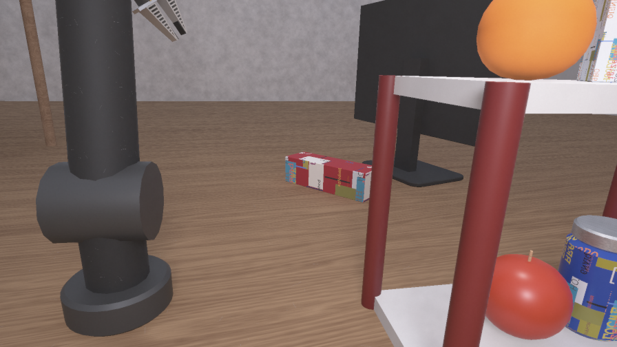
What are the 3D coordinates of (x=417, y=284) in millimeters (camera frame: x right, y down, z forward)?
(133, 136, 434)

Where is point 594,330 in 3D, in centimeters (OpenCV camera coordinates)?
(25.8, 14.2, 32.1)

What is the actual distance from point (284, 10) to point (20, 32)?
5.582 feet

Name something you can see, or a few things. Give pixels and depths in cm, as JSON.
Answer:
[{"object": "box", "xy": [330, 175], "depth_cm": 73.4}]

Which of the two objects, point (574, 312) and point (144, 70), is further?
point (144, 70)

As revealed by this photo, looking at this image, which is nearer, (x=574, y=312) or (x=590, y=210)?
(x=574, y=312)

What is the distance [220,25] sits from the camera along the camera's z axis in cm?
252.3

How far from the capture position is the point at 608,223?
0.329 m

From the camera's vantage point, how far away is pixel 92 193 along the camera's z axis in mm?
313

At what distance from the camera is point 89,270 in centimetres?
33.8

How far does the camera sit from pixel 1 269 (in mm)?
442

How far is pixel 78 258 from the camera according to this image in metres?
0.471

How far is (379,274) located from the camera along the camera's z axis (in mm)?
375

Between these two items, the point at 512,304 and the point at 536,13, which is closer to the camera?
the point at 536,13

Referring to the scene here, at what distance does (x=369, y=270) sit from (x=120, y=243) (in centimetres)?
24.9

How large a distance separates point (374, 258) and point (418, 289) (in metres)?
0.074

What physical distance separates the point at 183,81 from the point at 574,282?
2.619 m

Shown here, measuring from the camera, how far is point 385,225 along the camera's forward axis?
36.1 centimetres
